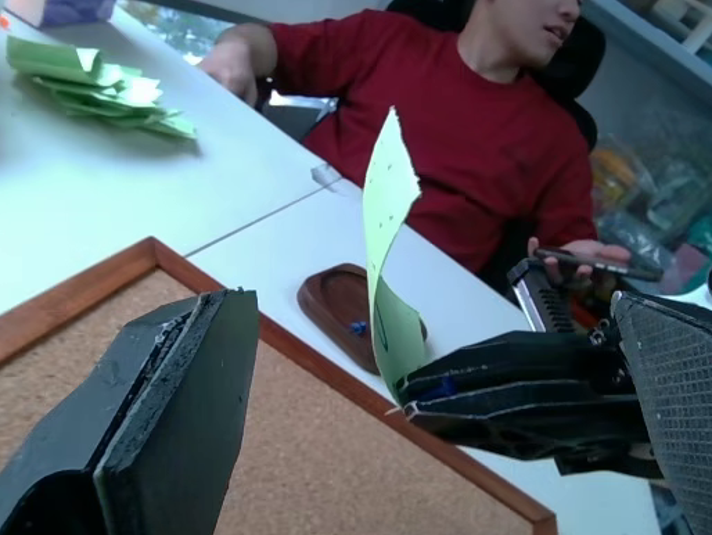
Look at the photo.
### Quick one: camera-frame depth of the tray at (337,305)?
Roughly 38.7cm from the viewpoint.

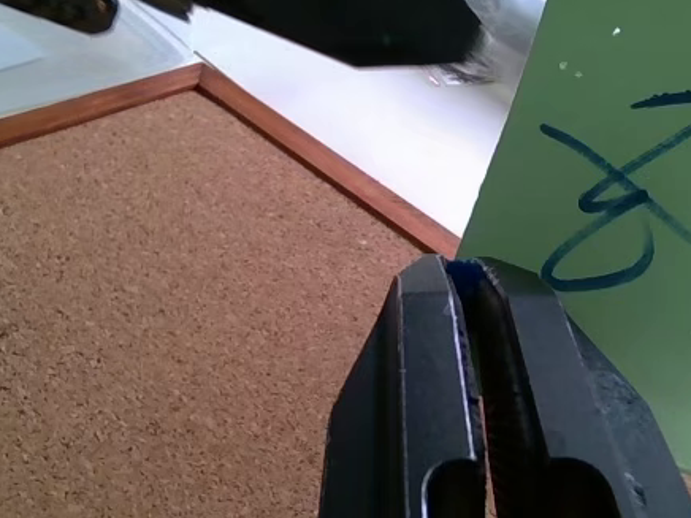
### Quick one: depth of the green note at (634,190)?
Roughly 10.4cm from the viewpoint.

